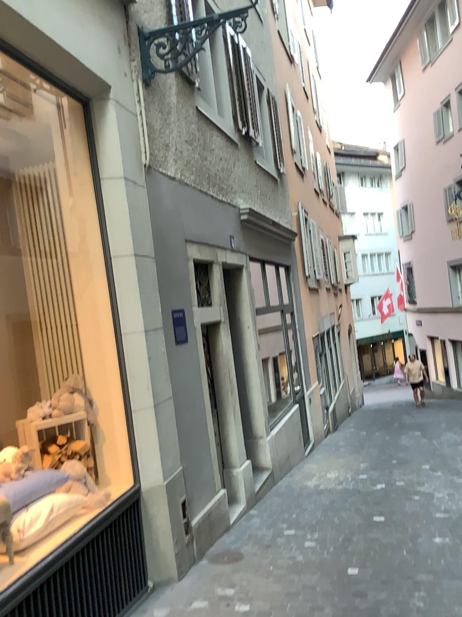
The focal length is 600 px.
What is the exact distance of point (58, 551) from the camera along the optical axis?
9.85ft

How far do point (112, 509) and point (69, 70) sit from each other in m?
2.67

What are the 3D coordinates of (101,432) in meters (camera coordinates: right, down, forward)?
(-0.90, 0.86, 4.14)

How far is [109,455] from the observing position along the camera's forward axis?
13.5 feet

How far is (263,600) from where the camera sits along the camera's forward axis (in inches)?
143

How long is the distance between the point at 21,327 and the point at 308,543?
109 inches

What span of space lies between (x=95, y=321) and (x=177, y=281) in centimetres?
90

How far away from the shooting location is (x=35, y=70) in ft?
11.7

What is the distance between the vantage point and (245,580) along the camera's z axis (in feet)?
13.0

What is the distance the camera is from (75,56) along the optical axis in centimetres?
369

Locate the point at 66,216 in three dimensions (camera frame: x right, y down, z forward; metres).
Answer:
(-1.15, -0.65, 4.24)

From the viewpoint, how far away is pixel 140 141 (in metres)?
4.59

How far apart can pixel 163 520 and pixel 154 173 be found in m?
2.60

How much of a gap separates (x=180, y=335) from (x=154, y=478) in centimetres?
120

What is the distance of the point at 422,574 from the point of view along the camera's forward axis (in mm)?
3830

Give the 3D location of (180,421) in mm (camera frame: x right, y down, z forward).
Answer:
(-405, 904, 4830)

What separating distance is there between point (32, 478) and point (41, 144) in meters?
2.46

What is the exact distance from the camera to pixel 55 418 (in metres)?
3.96
